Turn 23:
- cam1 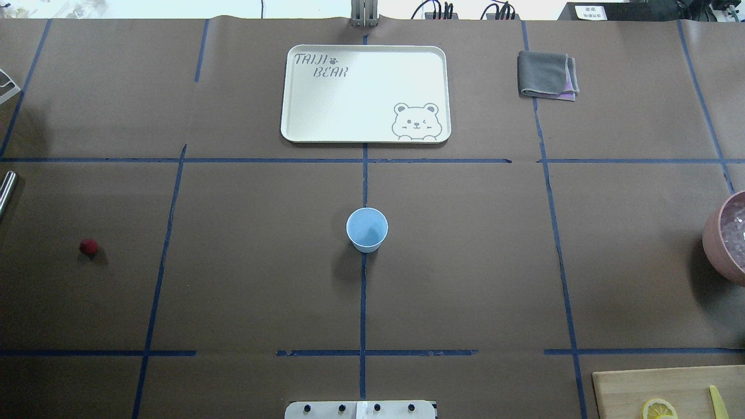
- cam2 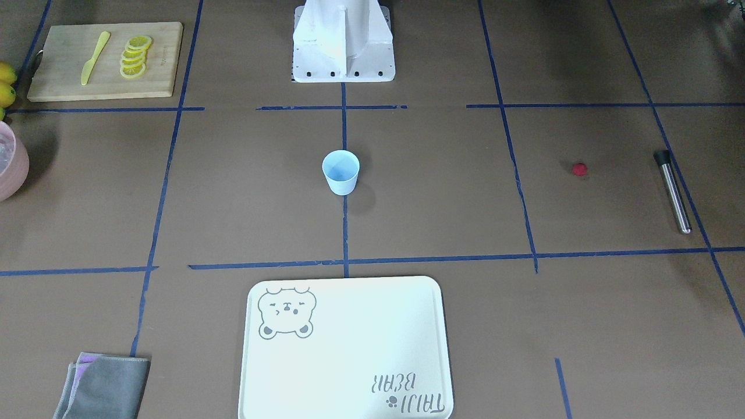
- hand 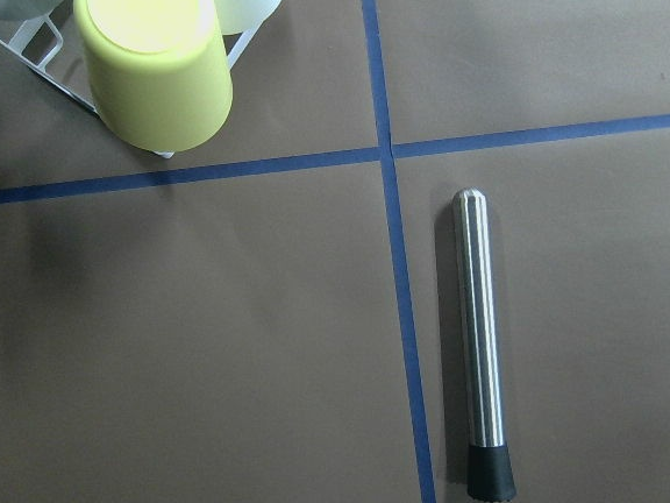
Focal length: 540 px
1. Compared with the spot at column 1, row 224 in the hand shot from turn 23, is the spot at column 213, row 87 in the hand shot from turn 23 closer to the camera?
Yes
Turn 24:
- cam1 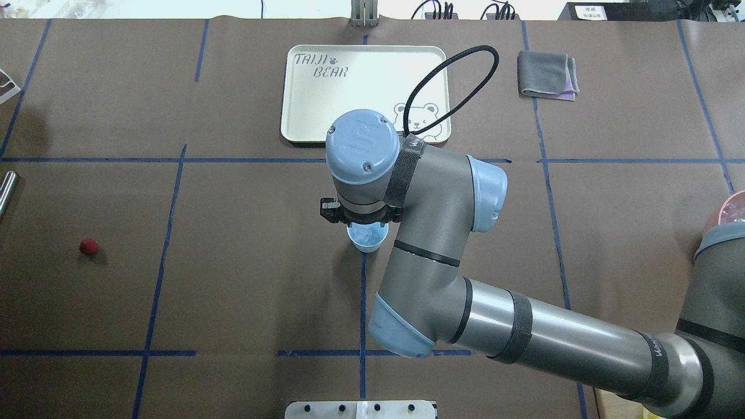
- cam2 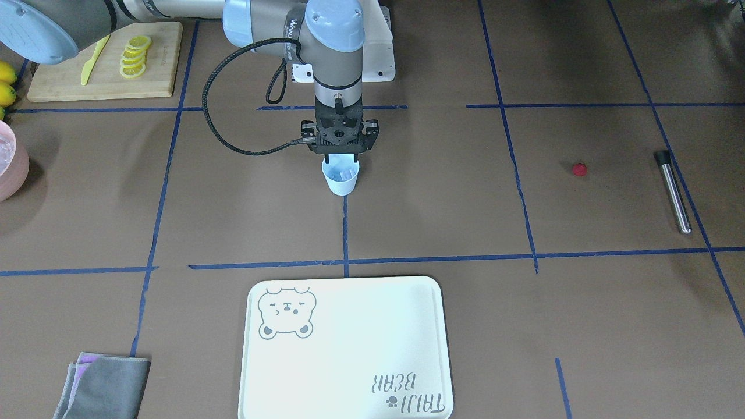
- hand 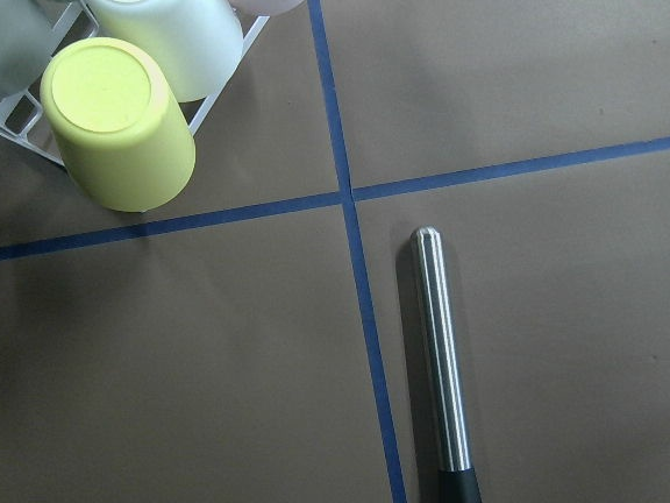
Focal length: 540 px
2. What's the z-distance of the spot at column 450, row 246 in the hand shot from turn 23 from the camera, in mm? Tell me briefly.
Approximately 379 millimeters.
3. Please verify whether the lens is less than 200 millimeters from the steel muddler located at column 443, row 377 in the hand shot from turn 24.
No
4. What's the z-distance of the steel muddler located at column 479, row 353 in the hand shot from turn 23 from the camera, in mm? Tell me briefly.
It's 359 millimeters away.
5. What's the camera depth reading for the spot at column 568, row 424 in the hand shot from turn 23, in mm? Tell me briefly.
It's 373 millimeters away.
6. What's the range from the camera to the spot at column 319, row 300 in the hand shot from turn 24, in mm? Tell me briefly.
I'd say 401 millimeters.
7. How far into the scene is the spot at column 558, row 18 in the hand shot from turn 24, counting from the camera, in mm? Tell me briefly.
Roughly 422 millimeters from the viewpoint.
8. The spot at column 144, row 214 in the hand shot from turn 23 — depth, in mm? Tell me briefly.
Close to 379 millimeters.
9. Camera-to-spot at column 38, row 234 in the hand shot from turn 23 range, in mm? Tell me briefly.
Maybe 377 millimeters.
